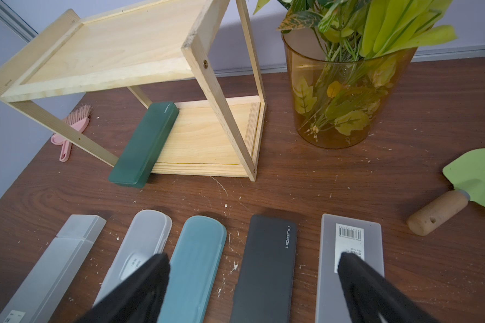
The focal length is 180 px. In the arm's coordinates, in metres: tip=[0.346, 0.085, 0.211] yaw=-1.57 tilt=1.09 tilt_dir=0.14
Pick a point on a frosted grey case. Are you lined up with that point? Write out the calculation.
Frosted grey case: at (331, 306)
Spot straight below the gripper: (280, 283)
Gap right in the picture: about 0.056 m
Gap up in the picture: about -0.021 m
Picture right, in the arm's axes = (cos(yaw), sin(yaw)) = (cos(-1.57), sin(-1.57)) = (0.001, -1.000)
Picture up, in the arm's axes = (-sin(yaw), cos(yaw)) = (1.000, 0.001)
Move = gap right * picture right + gap up * picture up = 0.056 * (0.001, -1.000) + (-0.021) * (1.000, 0.001) = (-0.021, -0.056) m
Target = tip + move = (0.346, 0.085) + (-0.021, -0.056) = (0.325, 0.029) m
Length of the move = sqrt((-0.021)^2 + (-0.056)^2) = 0.060 m
Lined up (within 0.02 m)? 0.060 >= 0.02, so no
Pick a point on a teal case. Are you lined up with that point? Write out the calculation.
Teal case: at (133, 167)
Spot straight below the gripper: (280, 283)
Gap right in the picture: about -0.278 m
Gap up in the picture: about 0.187 m
Picture right, in the arm's axes = (cos(yaw), sin(yaw)) = (cos(-1.57), sin(-1.57)) = (0.001, -1.000)
Picture up, in the arm's axes = (-sin(yaw), cos(yaw)) = (1.000, 0.001)
Move = gap right * picture right + gap up * picture up = -0.278 * (0.001, -1.000) + 0.187 * (1.000, 0.001) = (0.187, 0.278) m
Target = tip + move = (0.346, 0.085) + (0.187, 0.278) = (0.533, 0.363) m
Length of the move = sqrt(0.187^2 + 0.278^2) = 0.335 m
Lined up (within 0.02 m)? 0.335 >= 0.02, so no
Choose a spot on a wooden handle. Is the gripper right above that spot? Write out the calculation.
Wooden handle: at (426, 220)
Spot straight below the gripper: (280, 283)
Gap right in the picture: about 0.179 m
Gap up in the picture: about 0.058 m
Picture right, in the arm's axes = (cos(yaw), sin(yaw)) = (cos(-1.57), sin(-1.57)) = (0.001, -1.000)
Picture up, in the arm's axes = (-sin(yaw), cos(yaw)) = (1.000, 0.001)
Move = gap right * picture right + gap up * picture up = 0.179 * (0.001, -1.000) + 0.058 * (1.000, 0.001) = (0.058, -0.179) m
Target = tip + move = (0.346, 0.085) + (0.058, -0.179) = (0.404, -0.094) m
Length of the move = sqrt(0.058^2 + (-0.179)^2) = 0.188 m
Lined up (within 0.02 m)? 0.188 >= 0.02, so no
